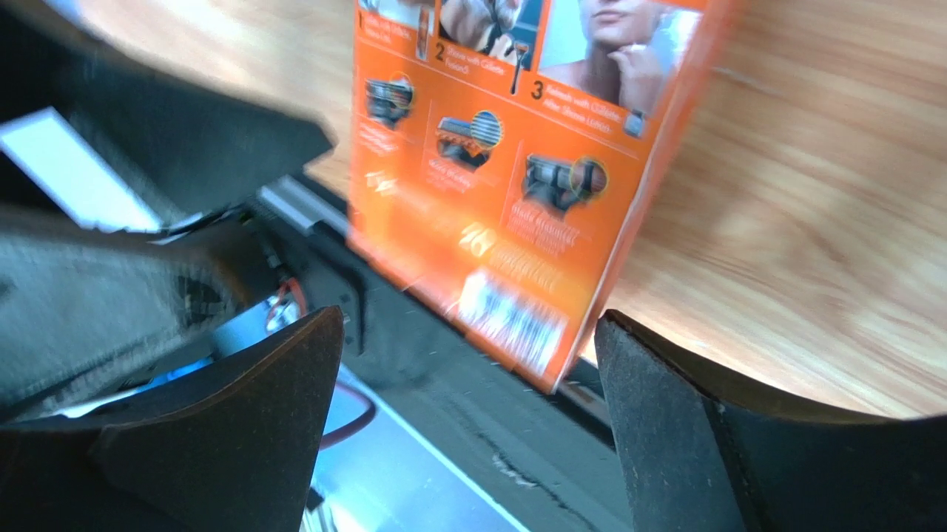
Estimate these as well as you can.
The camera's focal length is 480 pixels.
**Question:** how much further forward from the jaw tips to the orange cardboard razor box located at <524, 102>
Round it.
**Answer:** 0.03 metres more.

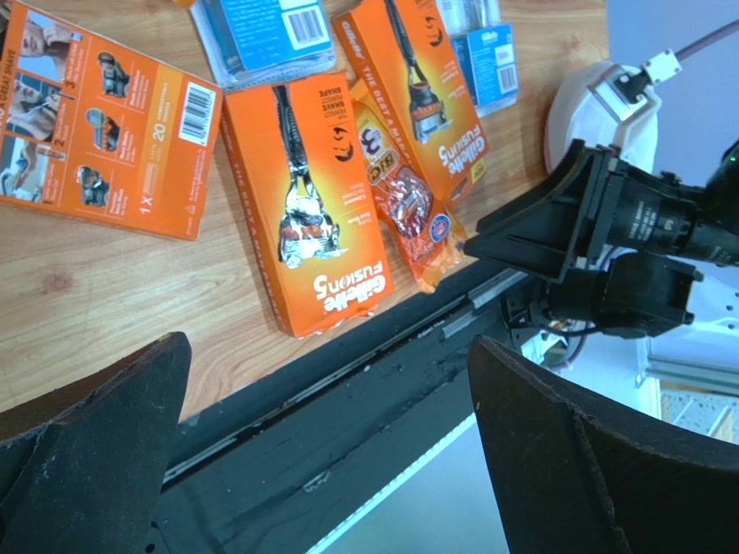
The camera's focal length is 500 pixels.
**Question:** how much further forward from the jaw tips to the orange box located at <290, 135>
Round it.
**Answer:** 0.22 metres more.

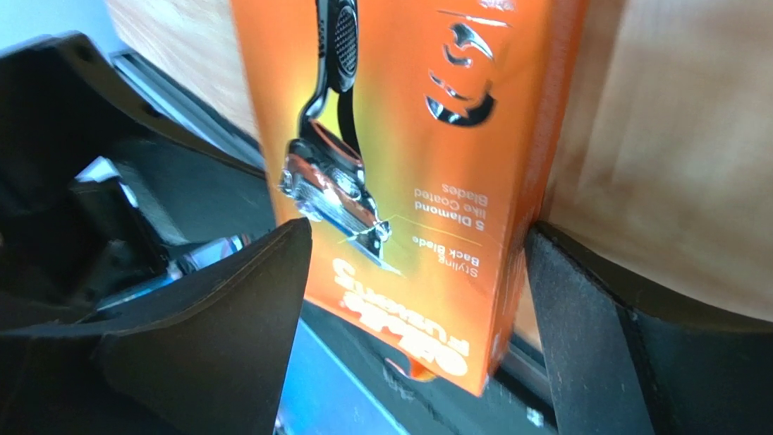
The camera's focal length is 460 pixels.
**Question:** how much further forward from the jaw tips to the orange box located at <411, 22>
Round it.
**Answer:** 0.02 metres more.

